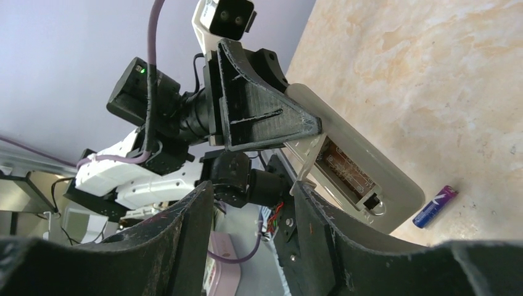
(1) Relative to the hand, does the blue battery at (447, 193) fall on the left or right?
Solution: Looks like right.
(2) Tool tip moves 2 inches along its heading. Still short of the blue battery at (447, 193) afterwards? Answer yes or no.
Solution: No.
